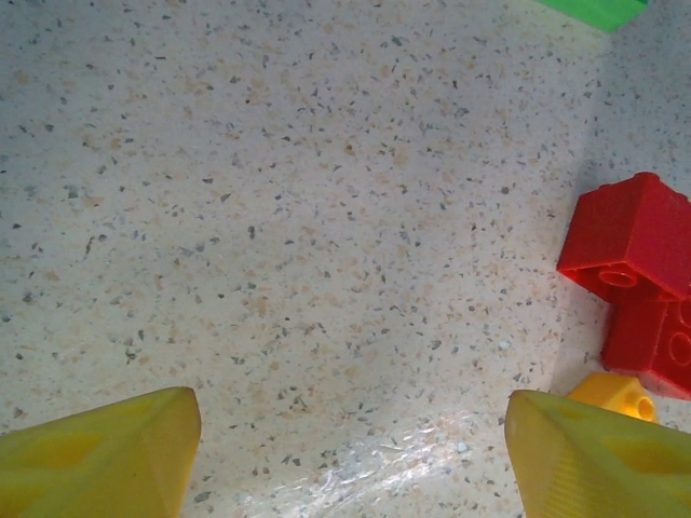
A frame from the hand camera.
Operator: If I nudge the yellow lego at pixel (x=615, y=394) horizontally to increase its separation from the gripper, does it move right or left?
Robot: right
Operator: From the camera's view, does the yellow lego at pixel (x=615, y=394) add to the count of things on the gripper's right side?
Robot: yes
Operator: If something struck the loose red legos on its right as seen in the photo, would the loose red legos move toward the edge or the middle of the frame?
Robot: the middle
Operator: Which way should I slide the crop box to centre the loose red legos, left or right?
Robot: right
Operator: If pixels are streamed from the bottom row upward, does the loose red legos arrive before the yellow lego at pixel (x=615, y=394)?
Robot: no
